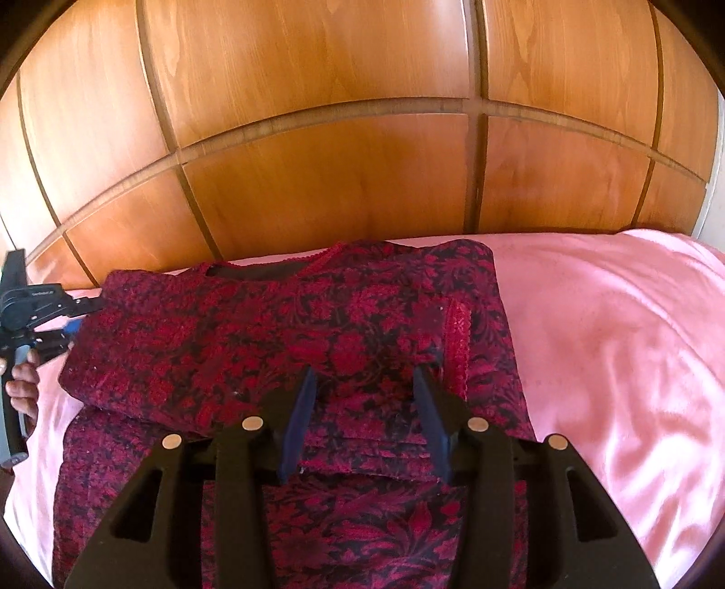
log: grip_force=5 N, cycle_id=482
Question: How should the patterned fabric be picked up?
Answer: Pinch it gently by an edge or corner and lift it slowly so that it doesn't snag or bunch up.

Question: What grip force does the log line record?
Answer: The log line records a grip force of 5 N.

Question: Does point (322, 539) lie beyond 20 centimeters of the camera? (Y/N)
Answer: N

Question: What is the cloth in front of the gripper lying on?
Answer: It is lying on a bed covered with a shiny pink sheet.

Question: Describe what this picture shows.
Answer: A dark red floral cloth lies partly folded on a pink bed with a wooden panelled headboard behind it, while two black gripper fingers reach in from below and a hand holds a black gripper-like device at the left.

